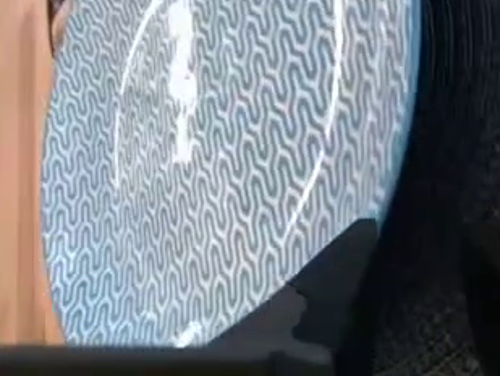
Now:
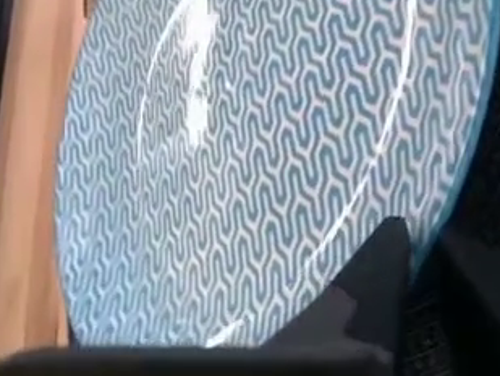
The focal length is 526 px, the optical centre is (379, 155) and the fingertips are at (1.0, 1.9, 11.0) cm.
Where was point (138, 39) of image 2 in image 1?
[109, 55]
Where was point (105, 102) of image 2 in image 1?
[84, 119]
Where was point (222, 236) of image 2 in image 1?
[197, 245]
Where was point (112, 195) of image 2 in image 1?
[95, 209]
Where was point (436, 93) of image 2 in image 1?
[372, 107]
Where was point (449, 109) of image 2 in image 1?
[381, 123]
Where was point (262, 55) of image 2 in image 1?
[222, 70]
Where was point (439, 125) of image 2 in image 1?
[374, 139]
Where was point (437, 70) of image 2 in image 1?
[373, 85]
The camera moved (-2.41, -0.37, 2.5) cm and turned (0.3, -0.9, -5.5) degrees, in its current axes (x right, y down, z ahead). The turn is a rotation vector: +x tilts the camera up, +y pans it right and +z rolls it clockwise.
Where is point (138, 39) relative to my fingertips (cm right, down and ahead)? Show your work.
Same point in image 1: (109, 55)
Lens distortion: small
With the camera's turn undone = (109, 55) rotated by (-0.3, 0.9, 5.5) degrees = (130, 34)
Shift in x = 130 − 138 = -8 px, too small to triangulate
Estimated depth ≈ 22.0 cm
Right of the camera = (x − centre x) × depth ÷ focal length = (138 − 379) × 22.0 ÷ 526 = -10.1 cm
Down from the camera = (y − centre y) × depth ÷ focal length = (39 − 155) × 22.0 ÷ 526 = -4.9 cm
From the fingertips = (right, down, depth) − fingertips = (-10.1, -4.9, 22.0) − (1.0, 1.9, 11.0) = (-11.1, -6.8, 11.0) cm
Between the fingers? no
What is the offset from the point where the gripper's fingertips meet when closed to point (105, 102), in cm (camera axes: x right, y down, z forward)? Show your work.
Same point in image 1: (84, 119)
Lens distortion: small
With the camera's turn undone = (84, 119) rotated by (-0.3, 0.9, 5.5) degrees = (100, 95)
Shift in y = 95 − 102 = -7 px, too small to triangulate
Estimated depth ≈ 22.3 cm
Right of the camera = (x − centre x) × depth ÷ focal length = (105 − 379) × 22.3 ÷ 526 = -11.6 cm
Down from the camera = (y − centre y) × depth ÷ focal length = (102 − 155) × 22.3 ÷ 526 = -2.2 cm
From the fingertips = (right, down, depth) − fingertips = (-11.6, -2.2, 22.3) − (1.0, 1.9, 11.0) = (-12.6, -4.1, 11.3) cm
Between the fingers? no
